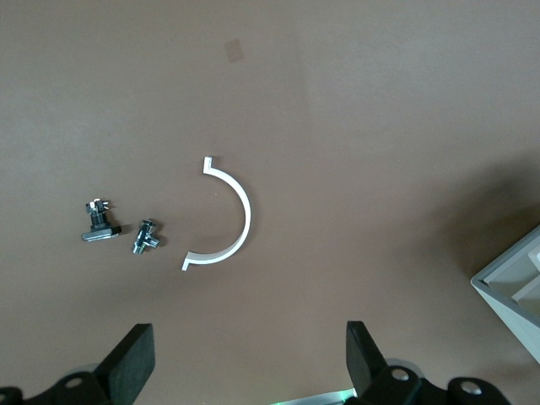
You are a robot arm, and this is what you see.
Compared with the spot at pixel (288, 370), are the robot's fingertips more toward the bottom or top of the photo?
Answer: The robot's fingertips are closer to the top edge than the spot at pixel (288, 370).
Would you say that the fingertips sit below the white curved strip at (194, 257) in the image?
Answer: Yes.
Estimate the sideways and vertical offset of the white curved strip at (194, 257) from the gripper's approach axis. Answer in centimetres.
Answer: Move 12.3 centimetres left and 5.9 centimetres down.
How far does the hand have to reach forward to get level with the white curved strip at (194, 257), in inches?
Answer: 15.2 inches more.
